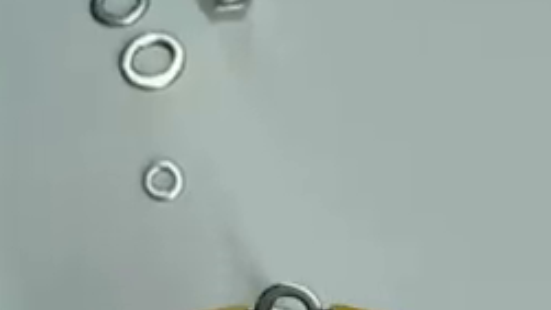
[request] Need depth of the small silver washer at (154,82) from the camera. I need it in cm.
[reply] 23.9 centimetres
[request] Give me the width of the small silver washer at (154,82), please. I need it in cm.
[reply] 3.5 centimetres
